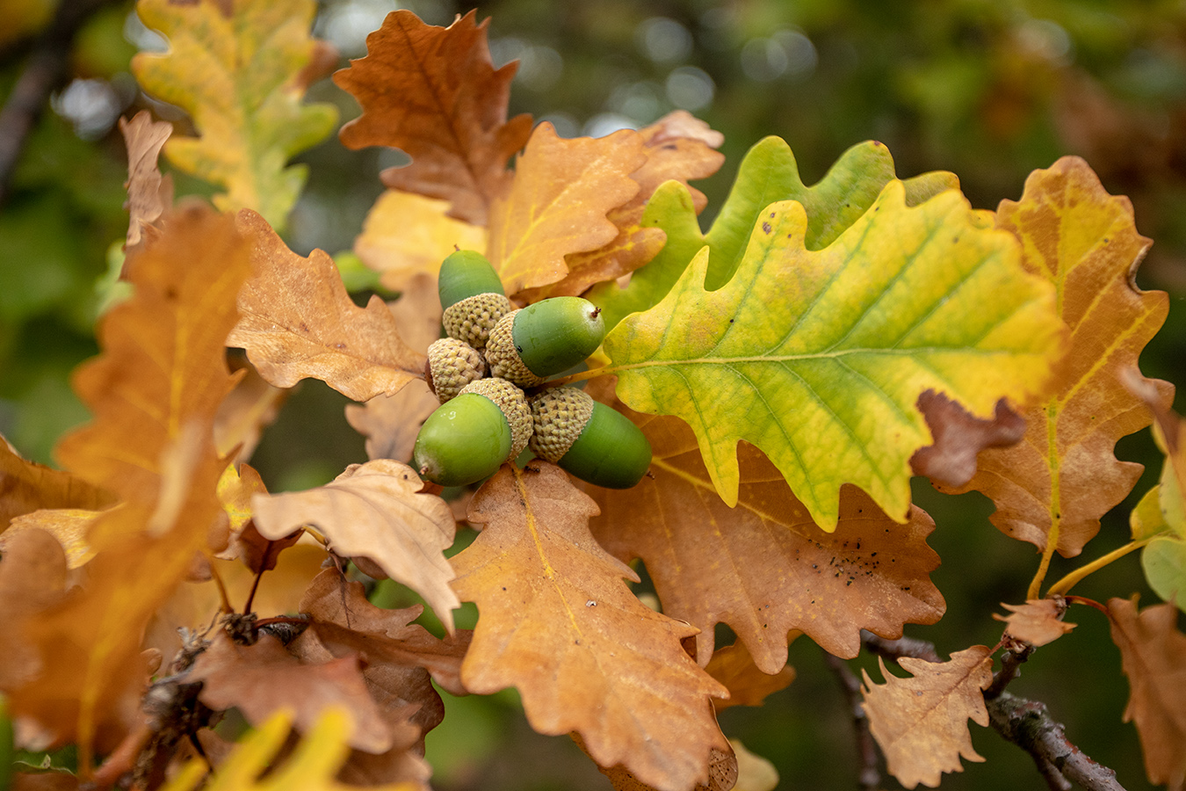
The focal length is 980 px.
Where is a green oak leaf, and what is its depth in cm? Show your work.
Position in the image: (841, 344)
Endpoints: (620, 397), (1051, 294)
Apparent size = √((1051 − 620)² + (397 − 294)²) = 443 px
True size ≈ 8.2 cm
Depth = focal length × true size ÷ apparent size = 980 × 8.2 ÷ 443 = 18.1 cm
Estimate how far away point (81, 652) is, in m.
0.153
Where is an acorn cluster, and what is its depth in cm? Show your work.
Position in the image: (504, 386)
Endpoints: (440, 272), (611, 488)
Apparent size = √((611 − 440)² + (488 − 272)²) = 275 px
True size ≈ 5.7 cm
Depth = focal length × true size ÷ apparent size = 980 × 5.7 ÷ 275 = 20.3 cm
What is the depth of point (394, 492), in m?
0.179
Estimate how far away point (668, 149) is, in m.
0.243
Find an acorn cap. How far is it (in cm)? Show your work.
Position in the image: (508, 410)
Endpoints: (487, 380), (528, 440)
Apparent size = √((528 − 487)² + (440 − 380)²) = 73 px
True size ≈ 1.5 cm
Depth = focal length × true size ÷ apparent size = 980 × 1.5 ÷ 73 = 20.1 cm
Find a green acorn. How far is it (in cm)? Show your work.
Position in the image: (589, 439)
Endpoints: (531, 403), (646, 472)
Apparent size = √((646 − 531)² + (472 − 403)²) = 134 px
True size ≈ 2.8 cm
Depth = focal length × true size ÷ apparent size = 980 × 2.8 ÷ 134 = 20.5 cm
